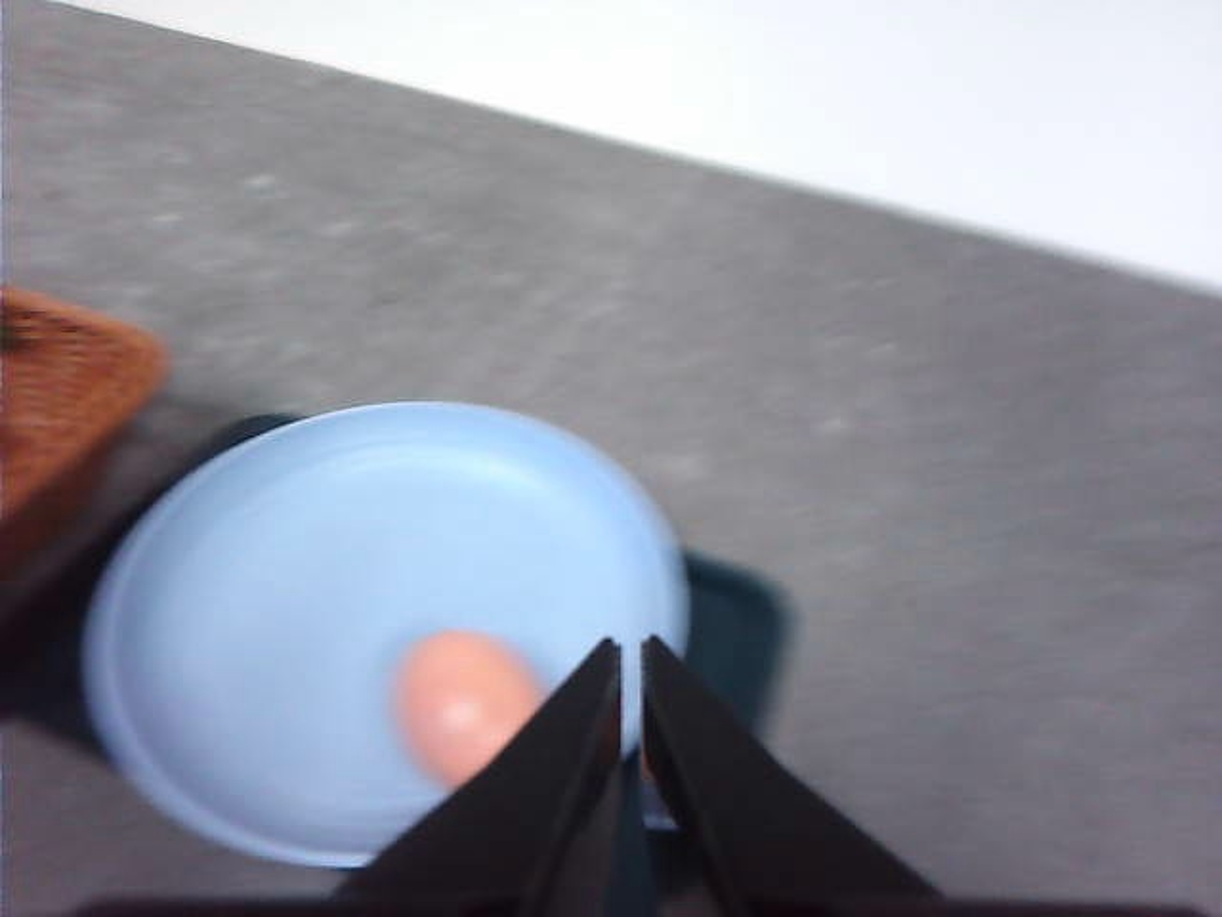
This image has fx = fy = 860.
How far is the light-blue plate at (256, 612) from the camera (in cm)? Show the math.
Actual size: about 20.2 cm
Edges: (104, 739), (649, 503)
Apparent size = sqrt((649 - 104)^2 + (739 - 503)^2) = 594 px
Depth = focal length * actual size / apparent size = 860 * 20.2 / 594 = 29.2 cm
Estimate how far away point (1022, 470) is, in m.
0.454
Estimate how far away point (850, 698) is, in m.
0.339
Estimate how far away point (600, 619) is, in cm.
33.9
